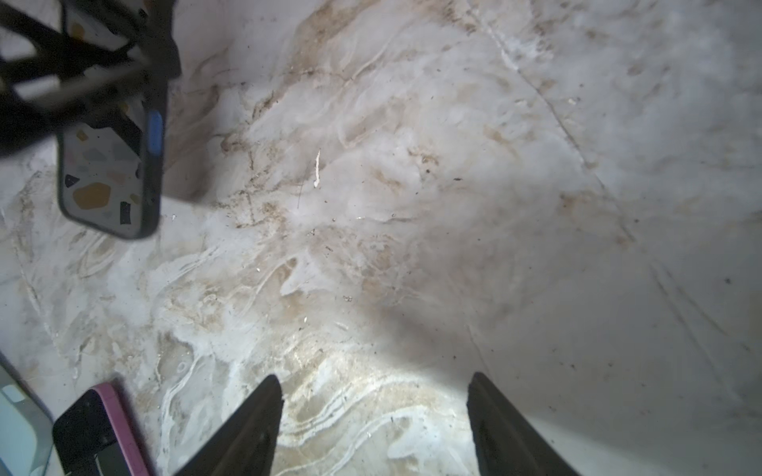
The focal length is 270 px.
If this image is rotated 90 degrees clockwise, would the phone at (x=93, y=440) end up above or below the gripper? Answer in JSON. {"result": "above"}
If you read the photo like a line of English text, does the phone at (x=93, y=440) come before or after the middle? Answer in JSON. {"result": "before"}
